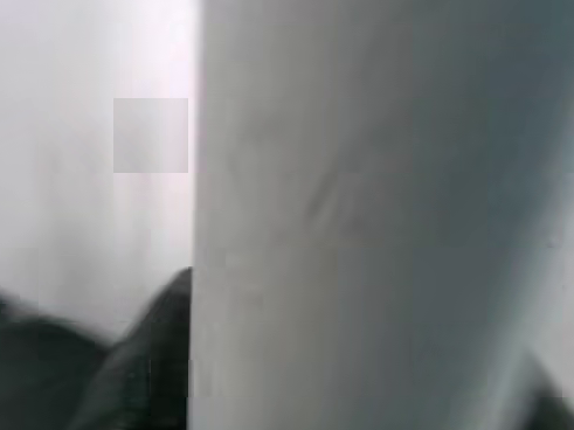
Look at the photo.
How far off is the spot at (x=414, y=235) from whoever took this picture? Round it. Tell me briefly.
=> Depth: 0.06 meters.
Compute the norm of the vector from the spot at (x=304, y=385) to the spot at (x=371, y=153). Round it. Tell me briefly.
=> About 0.03 meters apart.
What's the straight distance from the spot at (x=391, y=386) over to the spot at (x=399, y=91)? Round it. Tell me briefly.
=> 0.03 meters
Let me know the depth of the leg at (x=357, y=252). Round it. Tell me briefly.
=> 0.06 meters, roughly.
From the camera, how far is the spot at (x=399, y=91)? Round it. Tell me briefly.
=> Close to 0.05 meters.
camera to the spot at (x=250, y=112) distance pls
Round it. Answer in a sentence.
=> It's roughly 0.06 meters from the lens.
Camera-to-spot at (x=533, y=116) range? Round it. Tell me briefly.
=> 0.05 meters or so.
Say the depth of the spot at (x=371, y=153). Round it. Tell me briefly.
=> Roughly 0.05 meters.
